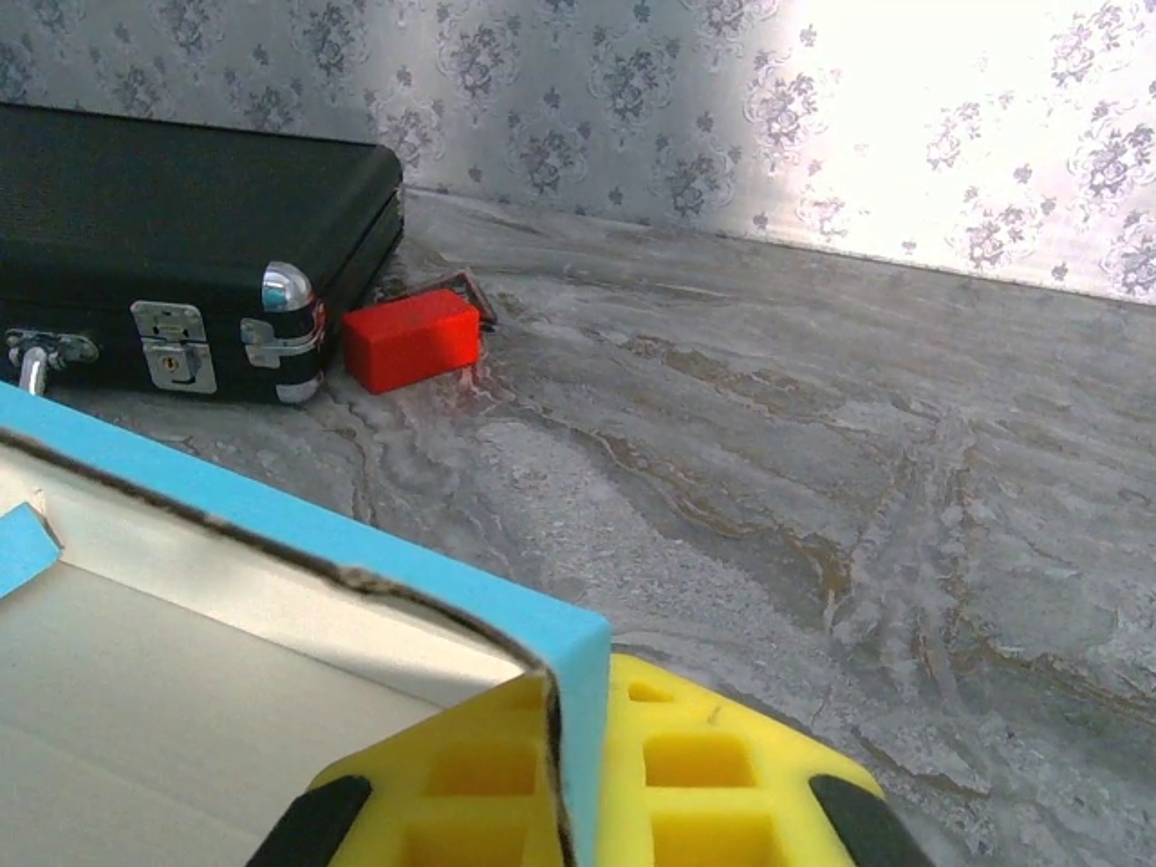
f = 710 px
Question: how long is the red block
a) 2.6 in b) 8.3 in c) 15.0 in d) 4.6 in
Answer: a

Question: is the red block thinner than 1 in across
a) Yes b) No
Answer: b

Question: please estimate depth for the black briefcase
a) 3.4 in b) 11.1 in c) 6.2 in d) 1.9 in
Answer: b

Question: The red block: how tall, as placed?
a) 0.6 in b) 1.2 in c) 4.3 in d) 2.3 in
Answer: b

